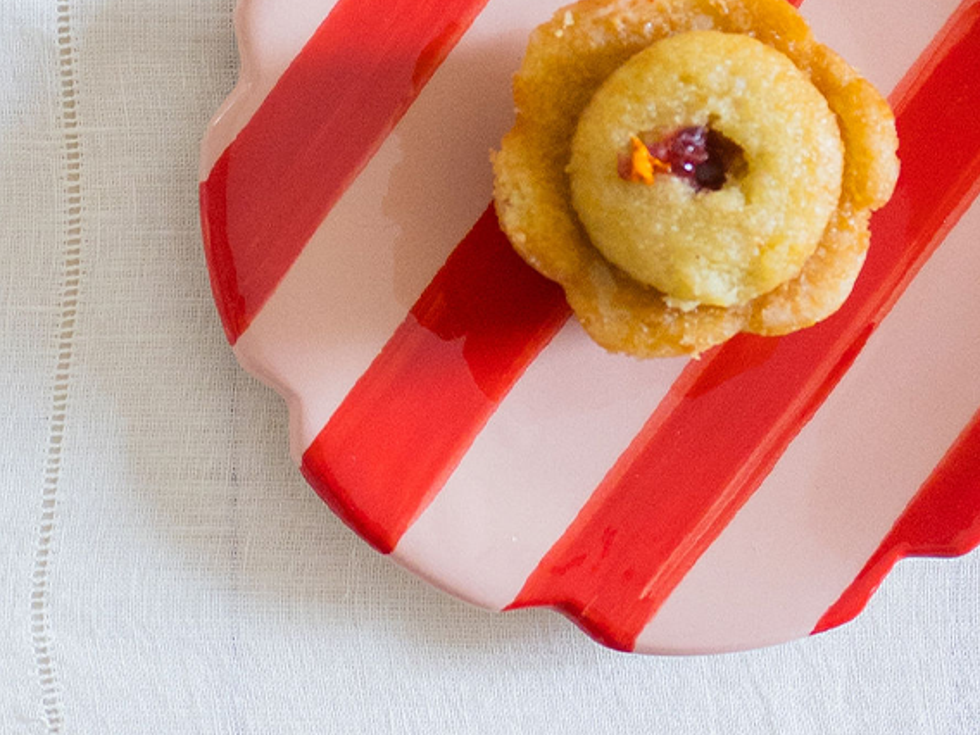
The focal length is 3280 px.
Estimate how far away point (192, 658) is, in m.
0.706
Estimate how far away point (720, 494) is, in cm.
69.4
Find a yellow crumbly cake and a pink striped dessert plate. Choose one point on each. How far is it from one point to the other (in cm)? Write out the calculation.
Yellow crumbly cake: at (692, 166), depth ≈ 65.5 cm
Pink striped dessert plate: at (499, 349), depth ≈ 69.3 cm
Offset in the image plane ≈ 5.2 cm
Depth offset = 69.3 − 65.5 = 3.8 cm
Straight-line distance = √(offset in the image plane² + depth offset²) = √(5.2² + 3.8²) = 6.4 cm
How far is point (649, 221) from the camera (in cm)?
65.3
